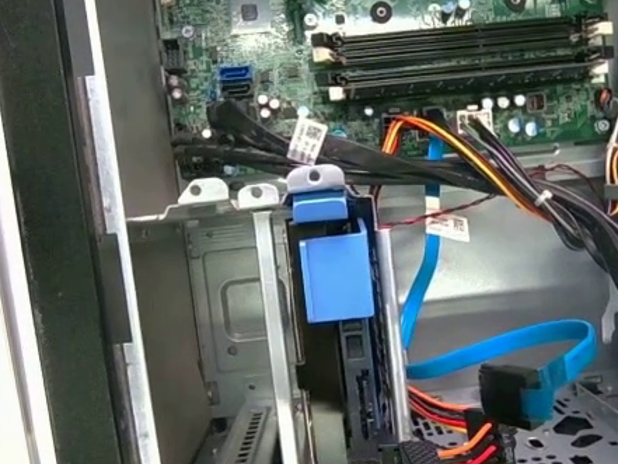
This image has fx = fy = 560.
Prompt: Please tell me the depth of the blue latch at 330,261 as seen from the camera. Measure in centimeters.
Response: The blue latch at 330,261 sits about 17.1 cm away.

Prompt: From the camera's point of view, how much farther is the surface at 601,4 than the surface at 52,440 (centimeters)?
Response: Approximately 14.1 cm.

Prompt: If you measured straight from the surface at 537,110 to the surface at 457,243 with a ruler, what would you get (centimeters)?
Response: The distance is about 8.7 cm.

Prompt: Estimate how far from the lens the surface at 537,110 is. Measure in centimeters.
Response: It's roughly 30.1 cm from the lens.

Prompt: Q: distance between the surface at 415,192 and the blue latch at 330,261 (centimeters)?
Response: About 13.3 cm apart.

Prompt: The surface at 39,62 vs the surface at 415,192, which is nearer the lens?
Response: The surface at 39,62 is nearer the lens.

